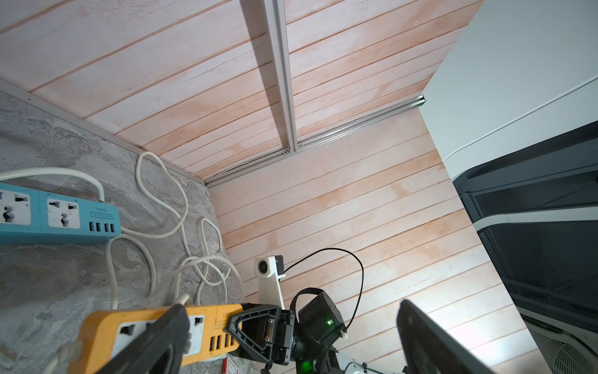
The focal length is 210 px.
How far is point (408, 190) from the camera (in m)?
0.83
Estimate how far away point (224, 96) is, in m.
0.49
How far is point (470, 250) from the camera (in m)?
0.79
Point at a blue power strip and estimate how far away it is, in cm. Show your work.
Location: (50, 212)
Endpoints: (60, 195), (60, 243)
Size in the image = 243 - 195 = 48 px
Physical size: about 5.6 cm
Depth = focal length * physical size / size in the image = 210 * 5.6 / 48 = 24.5 cm
